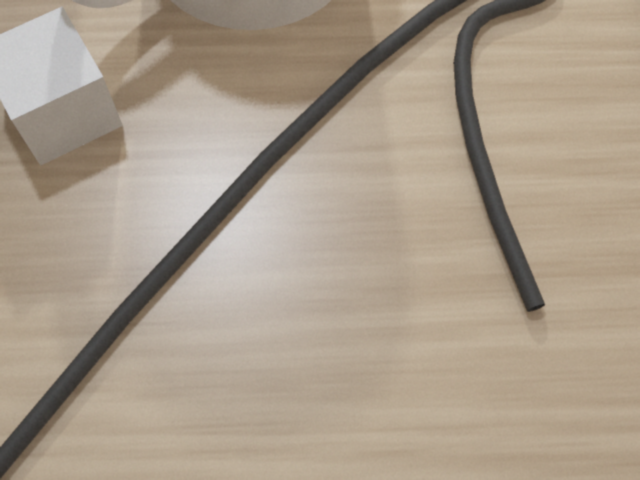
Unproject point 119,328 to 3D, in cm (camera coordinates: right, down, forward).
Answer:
(-5.9, 2.6, 25.9)

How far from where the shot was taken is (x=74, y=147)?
0.937ft

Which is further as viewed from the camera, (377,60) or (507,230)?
(377,60)

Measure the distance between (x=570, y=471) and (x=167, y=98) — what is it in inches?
6.78

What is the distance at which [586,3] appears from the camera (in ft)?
1.014

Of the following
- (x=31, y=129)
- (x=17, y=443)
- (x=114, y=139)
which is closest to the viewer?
(x=17, y=443)

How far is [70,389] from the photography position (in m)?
0.252

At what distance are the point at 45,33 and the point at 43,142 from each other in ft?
0.109

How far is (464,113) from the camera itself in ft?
0.939

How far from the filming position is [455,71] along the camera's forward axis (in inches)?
11.55

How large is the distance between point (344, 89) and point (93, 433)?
0.438 feet

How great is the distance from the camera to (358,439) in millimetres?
252

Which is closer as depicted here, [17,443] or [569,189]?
[17,443]

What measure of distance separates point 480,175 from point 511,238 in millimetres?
23

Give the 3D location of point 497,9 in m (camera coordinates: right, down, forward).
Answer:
(0.061, -0.079, 0.302)

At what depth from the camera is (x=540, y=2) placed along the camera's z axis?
306 millimetres

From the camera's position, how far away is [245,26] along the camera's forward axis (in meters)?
0.303

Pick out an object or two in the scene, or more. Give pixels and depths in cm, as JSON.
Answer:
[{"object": "block", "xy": [53, 87], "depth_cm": 26.1}]
